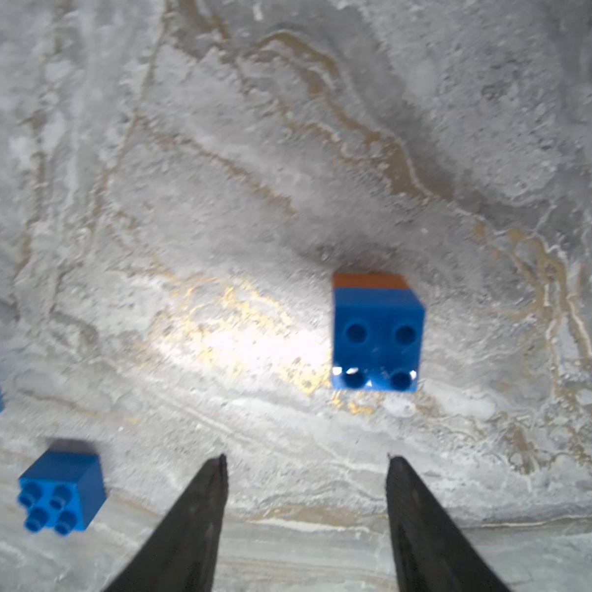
**Question:** Which direction in the picture, right or left, would the blue block at pixel (61, 496) travel if it were pushed directly toward the gripper? Answer in JSON.
**Answer:** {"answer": "right"}

**Question:** Suppose someone pokes the blue block at pixel (61, 496) so it slides left in the picture; does it go away from the centre or toward the centre of the frame? Answer in JSON.
**Answer:** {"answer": "away from the centre"}

**Question:** Would the blue brick at pixel (380, 317) have a bigger row number than the blue block at pixel (61, 496) in an image array where row 0 is the top? Answer in JSON.
**Answer:** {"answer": "no"}

